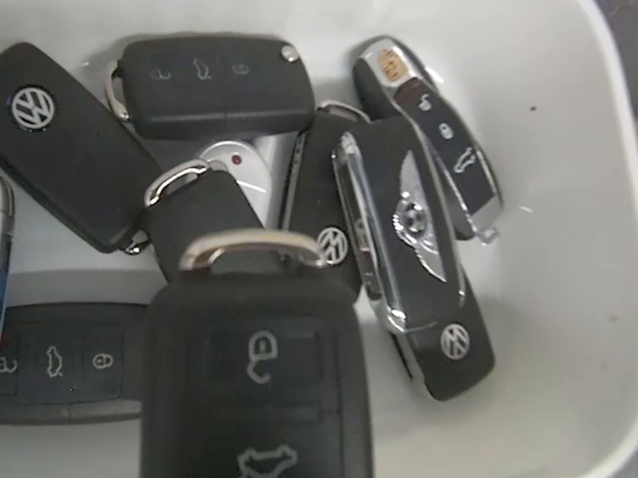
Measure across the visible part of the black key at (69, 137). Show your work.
Physical size ~ 3.4 cm
Endpoints: (24, 188), (101, 104)
Size in pixels = sqrt((101 - 24)**2 + (188 - 104)**2) = 114 px
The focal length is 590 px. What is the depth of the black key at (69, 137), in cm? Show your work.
Depth = focal length * physical size / size in pixels = 590 * 3.4 / 114 = 17.6 cm
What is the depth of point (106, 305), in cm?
17.8
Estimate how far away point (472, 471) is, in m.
0.178
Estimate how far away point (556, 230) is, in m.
0.217
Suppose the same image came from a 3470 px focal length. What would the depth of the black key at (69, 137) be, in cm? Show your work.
Depth = focal length * physical size / size in pixels = 3470 * 3.4 / 114 = 103.5 cm
